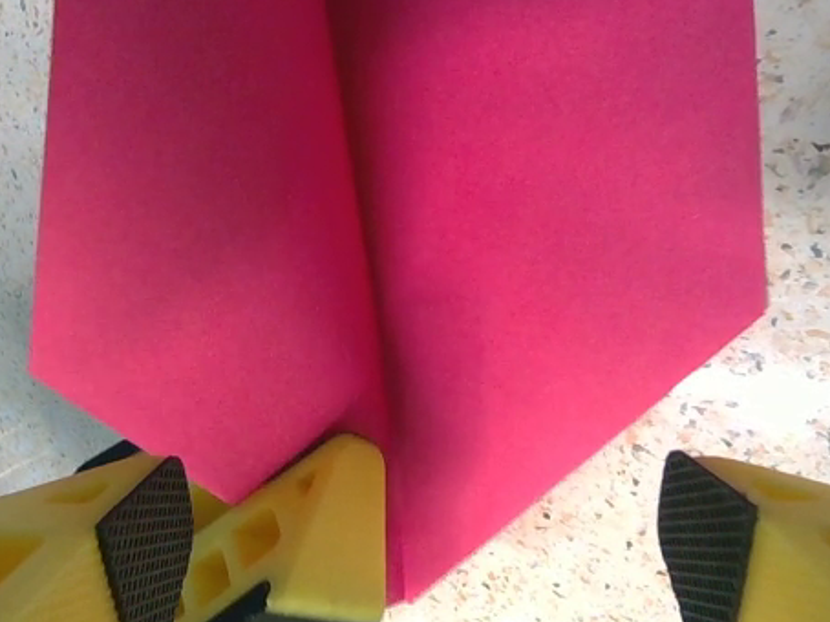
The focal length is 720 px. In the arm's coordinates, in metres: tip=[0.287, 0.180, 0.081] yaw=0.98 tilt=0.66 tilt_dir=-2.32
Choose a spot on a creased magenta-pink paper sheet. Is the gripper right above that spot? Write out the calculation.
Creased magenta-pink paper sheet: at (542, 235)
Where the gripper would land: (634, 296)
Error right in the picture ≈ -0.021 m
Error up in the picture ≈ 0.009 m
Picture right, in the arm's axes = (cos(yaw), sin(yaw)) = (cos(0.98), sin(0.98)) = (0.557, 0.830)
Picture up, in the arm's axes = (-sin(yaw), cos(yaw)) = (-0.830, 0.557)
Move = error right × picture right + error up × picture up = -0.021 × (0.557, 0.830) + 0.009 × (-0.830, 0.557) = (-0.019, -0.012) m
Target = tip + move = (0.287, 0.180) + (-0.019, -0.012) = (0.268, 0.168) m
Distance to move = √((-0.019)² + (-0.012)²) = 0.022 m
Lined up (within 0.02 m)? 0.022 ≥ 0.02, so no
